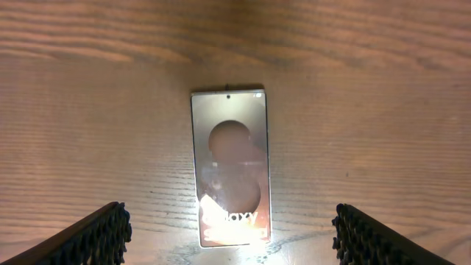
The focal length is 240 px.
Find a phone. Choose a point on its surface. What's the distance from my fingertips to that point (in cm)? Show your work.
Where the fingertips would meet: at (234, 217), depth ≈ 9.5 cm
Phone: at (228, 111), depth ≈ 24.2 cm
Ahead = object depth − fingertip depth = 24.2 − 9.5 = 14.7 cm
Right of the fingertips ≈ -0.8 cm
Down from the fingertips ≈ -5.5 cm
Total distance = √(ahead² + right² + down²) = √(14.7² + (-0.8)² + (-5.5)²) = 15.7 cm
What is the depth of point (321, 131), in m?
0.260
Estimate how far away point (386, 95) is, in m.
0.261
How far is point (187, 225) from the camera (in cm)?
25.9
